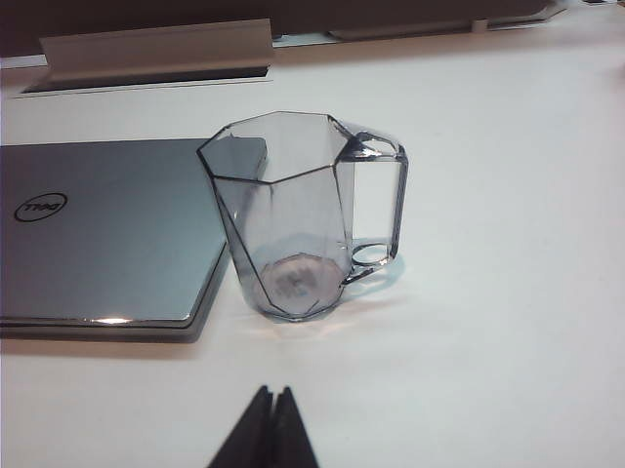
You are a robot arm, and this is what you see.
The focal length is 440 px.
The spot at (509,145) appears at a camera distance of 0.410 metres.
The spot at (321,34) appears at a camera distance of 0.746 metres.
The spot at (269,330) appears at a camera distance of 0.263 metres.
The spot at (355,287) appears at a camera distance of 0.285 metres.
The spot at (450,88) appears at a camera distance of 0.531 metres.
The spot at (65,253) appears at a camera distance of 0.309 metres.
